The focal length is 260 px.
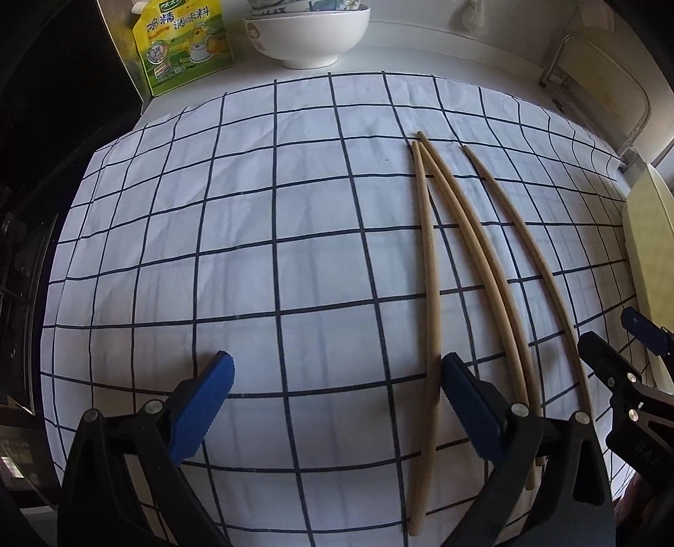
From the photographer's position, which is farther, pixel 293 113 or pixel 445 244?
pixel 293 113

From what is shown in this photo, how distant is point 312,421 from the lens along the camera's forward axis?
0.10 m

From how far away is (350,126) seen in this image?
0.536 ft

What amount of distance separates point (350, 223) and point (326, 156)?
5.5 centimetres

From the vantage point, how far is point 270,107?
167 millimetres

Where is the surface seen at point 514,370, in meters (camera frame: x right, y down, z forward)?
(0.093, 0.046, 0.105)

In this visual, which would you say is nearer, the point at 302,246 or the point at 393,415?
the point at 393,415

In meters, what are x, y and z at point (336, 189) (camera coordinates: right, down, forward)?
(0.000, -0.054, 0.144)

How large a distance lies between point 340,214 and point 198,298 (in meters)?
0.09

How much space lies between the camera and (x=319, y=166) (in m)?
0.15

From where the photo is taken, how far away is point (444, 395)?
0.349ft

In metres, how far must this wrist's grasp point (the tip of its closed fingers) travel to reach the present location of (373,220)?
0.07

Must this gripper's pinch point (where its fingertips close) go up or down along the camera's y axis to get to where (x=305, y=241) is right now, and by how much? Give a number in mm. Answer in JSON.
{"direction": "up", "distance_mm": 56}

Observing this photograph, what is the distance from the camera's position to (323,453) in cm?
9.8

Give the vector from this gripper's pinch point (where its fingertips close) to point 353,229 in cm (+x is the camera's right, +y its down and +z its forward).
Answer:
(0.9, -6.3, 0.5)

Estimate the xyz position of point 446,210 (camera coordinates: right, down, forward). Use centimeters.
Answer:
(6.6, -4.3, 14.1)

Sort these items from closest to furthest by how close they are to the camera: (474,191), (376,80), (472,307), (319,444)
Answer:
(319,444) → (472,307) → (474,191) → (376,80)

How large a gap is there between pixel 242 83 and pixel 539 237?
316 millimetres

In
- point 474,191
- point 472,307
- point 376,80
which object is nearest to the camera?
point 472,307

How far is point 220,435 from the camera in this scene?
100 mm

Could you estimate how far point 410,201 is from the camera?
0.466 feet

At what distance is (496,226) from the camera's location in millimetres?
138

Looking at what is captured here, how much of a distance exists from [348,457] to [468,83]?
0.30 meters

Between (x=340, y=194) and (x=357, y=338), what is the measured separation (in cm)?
8.1

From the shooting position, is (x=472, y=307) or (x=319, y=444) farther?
(x=472, y=307)

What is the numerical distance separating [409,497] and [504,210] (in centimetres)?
18.0

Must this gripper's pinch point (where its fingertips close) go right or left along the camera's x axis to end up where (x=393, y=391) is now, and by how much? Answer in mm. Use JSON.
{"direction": "right", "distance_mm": 26}
